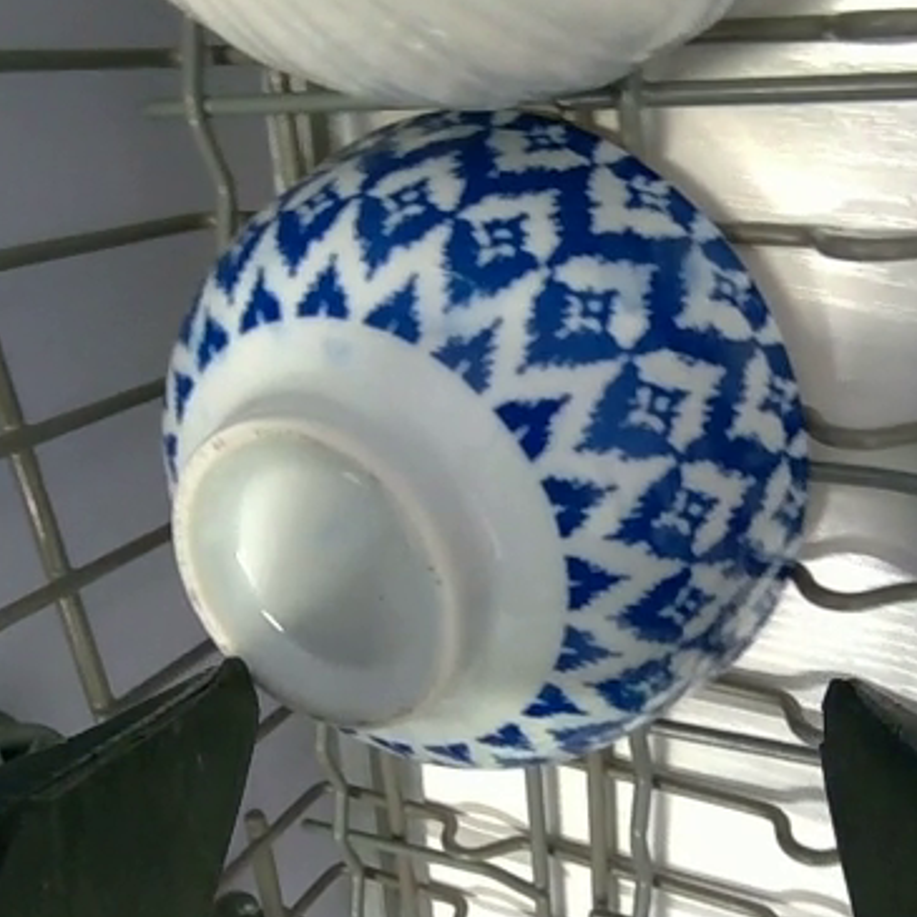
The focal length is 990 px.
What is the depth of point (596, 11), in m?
0.11
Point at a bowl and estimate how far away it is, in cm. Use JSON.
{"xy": [483, 428], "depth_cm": 12.9}
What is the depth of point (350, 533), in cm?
13.3
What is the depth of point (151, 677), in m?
0.22
